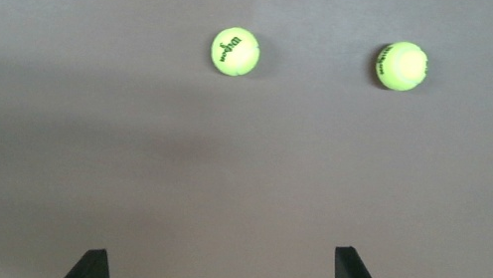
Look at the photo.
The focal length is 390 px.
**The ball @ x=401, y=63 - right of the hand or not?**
yes

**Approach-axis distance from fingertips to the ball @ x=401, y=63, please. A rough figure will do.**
379 mm

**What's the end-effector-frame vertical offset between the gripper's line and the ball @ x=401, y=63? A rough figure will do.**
87 mm up

